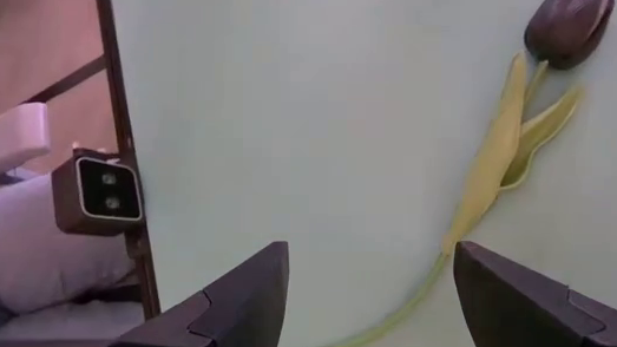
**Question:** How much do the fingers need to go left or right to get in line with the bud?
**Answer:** 9 cm right

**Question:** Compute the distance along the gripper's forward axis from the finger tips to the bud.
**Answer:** approximately 10 cm

